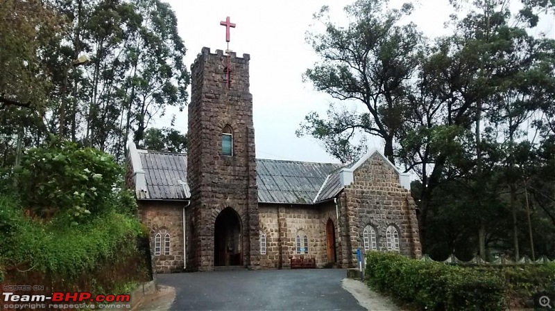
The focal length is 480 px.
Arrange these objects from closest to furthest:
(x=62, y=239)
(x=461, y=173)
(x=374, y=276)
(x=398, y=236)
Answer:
1. (x=62, y=239)
2. (x=374, y=276)
3. (x=398, y=236)
4. (x=461, y=173)

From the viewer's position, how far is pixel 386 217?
2322 cm

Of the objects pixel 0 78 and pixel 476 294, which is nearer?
pixel 476 294

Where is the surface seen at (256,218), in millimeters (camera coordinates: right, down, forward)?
(-932, 2780, 21156)

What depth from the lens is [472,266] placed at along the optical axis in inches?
528

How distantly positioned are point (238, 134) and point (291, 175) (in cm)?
522

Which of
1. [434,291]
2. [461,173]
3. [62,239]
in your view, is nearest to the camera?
[62,239]

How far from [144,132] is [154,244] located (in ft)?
51.9

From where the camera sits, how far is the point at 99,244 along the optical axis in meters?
10.2

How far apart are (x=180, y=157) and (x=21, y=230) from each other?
17017mm

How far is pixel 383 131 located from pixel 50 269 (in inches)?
1029

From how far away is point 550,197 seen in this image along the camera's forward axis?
28219 mm

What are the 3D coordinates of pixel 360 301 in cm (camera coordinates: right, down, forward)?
(215, 380, 1248)

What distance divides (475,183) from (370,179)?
25.4 feet

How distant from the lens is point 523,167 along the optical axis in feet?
85.6

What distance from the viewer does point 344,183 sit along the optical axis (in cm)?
2261

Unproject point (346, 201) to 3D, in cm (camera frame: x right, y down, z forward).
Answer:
(322, 214, 2241)

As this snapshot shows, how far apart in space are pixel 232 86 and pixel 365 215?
8.72 meters

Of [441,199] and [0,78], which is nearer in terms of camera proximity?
[0,78]

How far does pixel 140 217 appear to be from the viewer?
68.1ft

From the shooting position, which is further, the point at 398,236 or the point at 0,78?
the point at 398,236

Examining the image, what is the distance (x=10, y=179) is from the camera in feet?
36.1

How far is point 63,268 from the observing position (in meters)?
8.56
